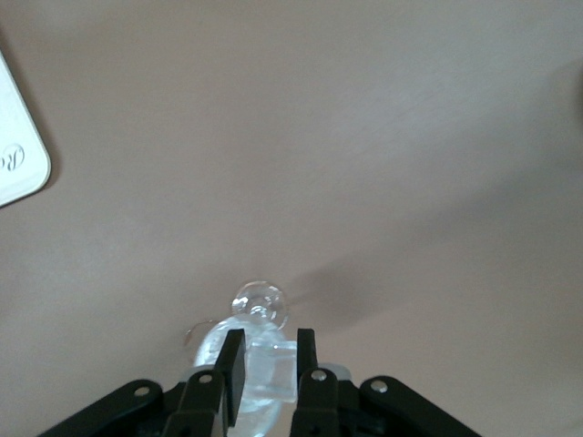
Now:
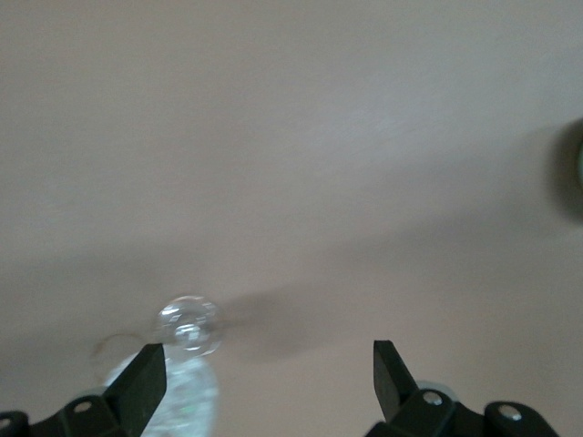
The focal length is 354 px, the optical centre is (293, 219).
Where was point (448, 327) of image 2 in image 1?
[504, 276]
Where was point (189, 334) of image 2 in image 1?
[260, 313]
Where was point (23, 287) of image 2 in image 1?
[122, 293]
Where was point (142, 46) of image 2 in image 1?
[181, 77]
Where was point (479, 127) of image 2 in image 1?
[498, 78]
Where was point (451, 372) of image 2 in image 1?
[515, 321]
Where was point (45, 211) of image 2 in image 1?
[128, 228]
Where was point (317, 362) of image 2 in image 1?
[380, 326]
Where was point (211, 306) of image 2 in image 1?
[276, 289]
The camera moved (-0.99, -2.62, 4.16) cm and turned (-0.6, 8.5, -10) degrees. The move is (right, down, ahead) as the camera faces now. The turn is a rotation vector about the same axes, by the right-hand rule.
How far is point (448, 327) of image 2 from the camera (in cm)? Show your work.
Match in image 1: (504, 276)
Lens distortion: small
Corrected for the turn = (504, 276) rotated by (0.6, -8.5, 10) degrees = (427, 297)
Parallax in y = 297 - 327 = -30 px
Pixels from centre = 297 - 219 = 78 px
Depth = (focal length · move down - pixels from centre · move ahead) / parallax = (354 · (-2.62) - 78 · 4.16) / (-30) = (-927.48 - 324.48) / (-30) = -1251.96 / (-30) = 41.7 cm
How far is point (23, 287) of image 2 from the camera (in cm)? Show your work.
Match in image 1: (122, 293)
Lens distortion: small
Corrected for the turn = (122, 293) rotated by (0.6, -8.5, 10) degrees = (41, 257)
Parallax in y = 257 - 287 = -30 px
Pixels from centre = 257 - 219 = 38 px
Depth = (focal length · move down - pixels from centre · move ahead) / parallax = (354 · (-2.62) - 38 · 4.16) / (-30) = (-927.48 - 158.08) / (-30) = -1085.56 / (-30) = 36.2 cm
